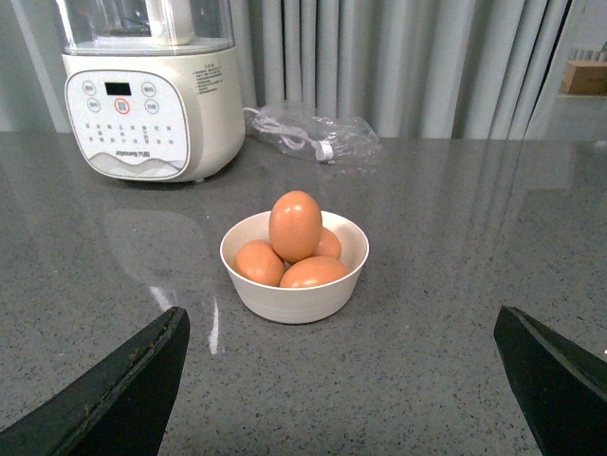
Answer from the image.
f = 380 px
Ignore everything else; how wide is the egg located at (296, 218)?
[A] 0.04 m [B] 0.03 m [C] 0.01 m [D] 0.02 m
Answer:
A
